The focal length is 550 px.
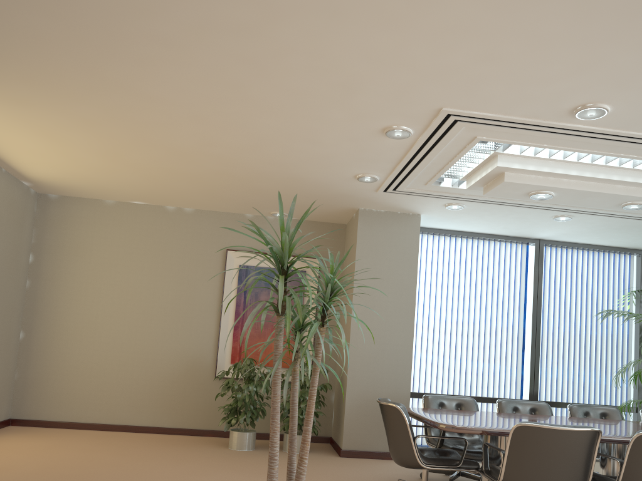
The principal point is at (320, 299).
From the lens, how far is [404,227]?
6.92m

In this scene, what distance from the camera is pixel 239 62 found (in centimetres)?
354

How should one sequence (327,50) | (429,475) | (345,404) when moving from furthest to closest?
(345,404) > (429,475) > (327,50)

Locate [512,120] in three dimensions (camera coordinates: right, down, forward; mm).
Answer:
(1404, -1311, 4052)

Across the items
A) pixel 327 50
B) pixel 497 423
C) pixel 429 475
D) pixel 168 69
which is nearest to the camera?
pixel 327 50

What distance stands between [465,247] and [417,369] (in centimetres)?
187

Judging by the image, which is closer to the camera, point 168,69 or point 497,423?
point 168,69

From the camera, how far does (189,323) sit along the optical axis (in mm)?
7423

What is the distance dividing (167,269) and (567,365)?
5735 millimetres

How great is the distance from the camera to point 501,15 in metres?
2.86

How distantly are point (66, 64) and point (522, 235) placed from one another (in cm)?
601

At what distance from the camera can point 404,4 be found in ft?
9.28

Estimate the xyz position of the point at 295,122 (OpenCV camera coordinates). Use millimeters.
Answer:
(-203, -1412, 4412)

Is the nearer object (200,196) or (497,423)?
(497,423)

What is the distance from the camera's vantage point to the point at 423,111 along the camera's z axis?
4052 mm

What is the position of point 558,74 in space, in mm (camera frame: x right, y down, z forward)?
(1463, -1382, 3400)

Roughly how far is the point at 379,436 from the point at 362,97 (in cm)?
416

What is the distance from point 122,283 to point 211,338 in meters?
1.39

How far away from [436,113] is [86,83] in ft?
8.38

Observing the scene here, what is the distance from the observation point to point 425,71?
3474mm

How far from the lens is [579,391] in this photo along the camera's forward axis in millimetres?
7801

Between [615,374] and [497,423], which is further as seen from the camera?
[615,374]

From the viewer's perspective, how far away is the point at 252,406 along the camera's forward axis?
21.9ft
